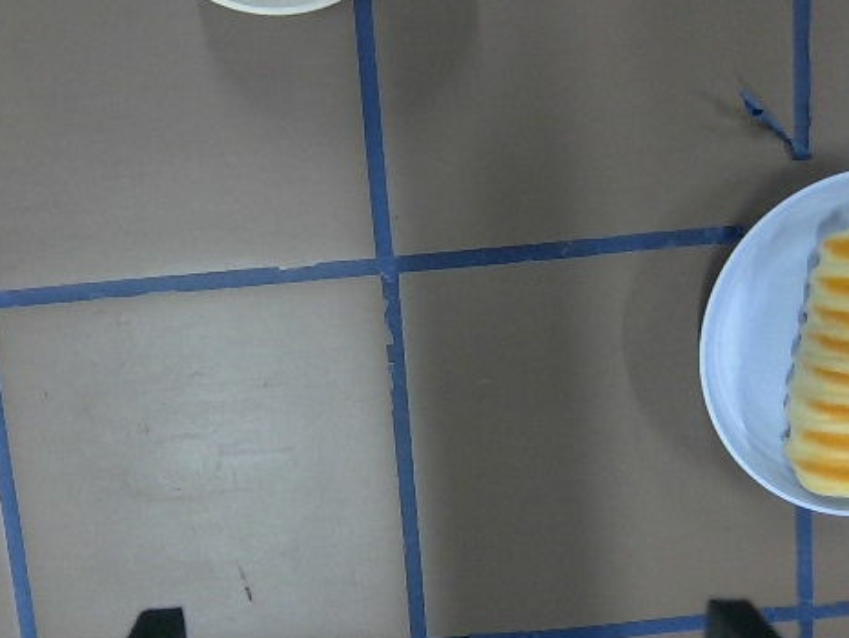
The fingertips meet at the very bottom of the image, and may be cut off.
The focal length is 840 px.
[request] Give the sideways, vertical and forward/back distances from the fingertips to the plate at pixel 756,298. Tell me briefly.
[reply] 206 mm right, 32 mm up and 335 mm forward, gripper frame.
